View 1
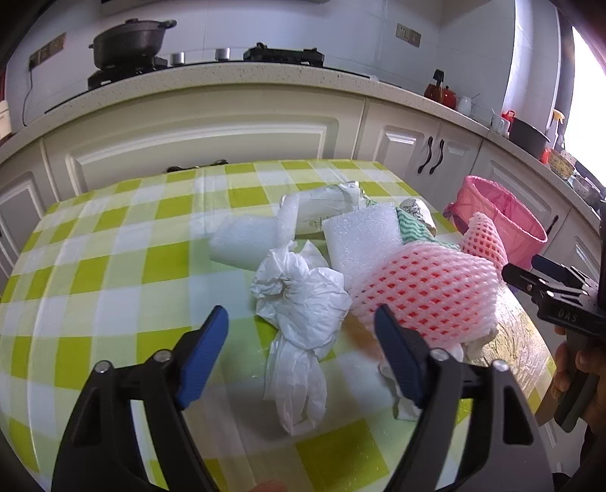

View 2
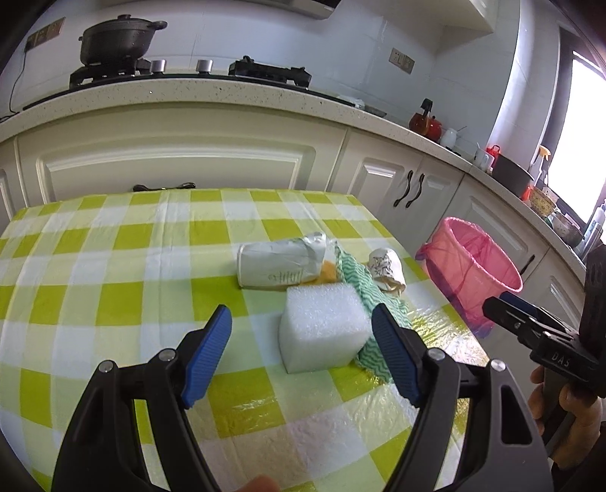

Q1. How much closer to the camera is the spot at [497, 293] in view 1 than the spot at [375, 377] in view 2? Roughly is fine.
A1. 88 mm

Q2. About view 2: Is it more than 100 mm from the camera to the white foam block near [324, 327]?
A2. yes

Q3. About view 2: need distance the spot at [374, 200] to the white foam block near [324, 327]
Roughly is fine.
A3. 549 mm

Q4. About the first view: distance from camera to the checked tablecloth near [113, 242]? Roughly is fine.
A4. 237 mm

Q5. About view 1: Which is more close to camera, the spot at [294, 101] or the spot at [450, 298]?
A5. the spot at [450, 298]

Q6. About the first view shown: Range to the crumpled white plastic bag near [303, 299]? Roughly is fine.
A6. 153 mm

